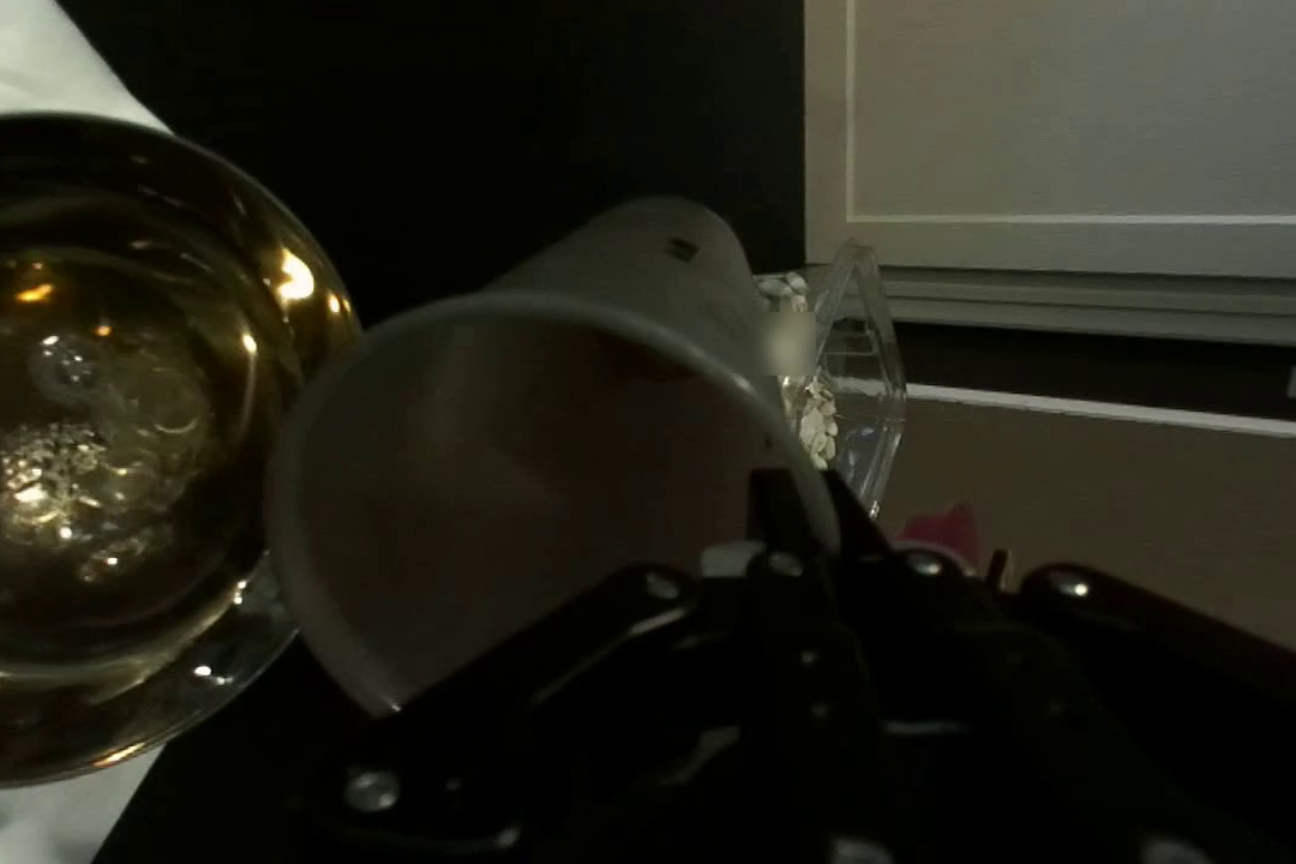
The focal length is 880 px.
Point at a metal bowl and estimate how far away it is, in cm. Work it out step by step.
Pixel: (107, 313)
Edge pixels: (109, 121), (109, 765)
Size in the image = 765 - 121 = 644 px
Real size ≈ 12.3 cm
Distance = focal length · real size / size in the image = 880 · 12.3 / 644 = 16.8 cm
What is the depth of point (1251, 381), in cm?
170.3
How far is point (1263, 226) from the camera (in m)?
1.565
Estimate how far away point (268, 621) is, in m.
0.201
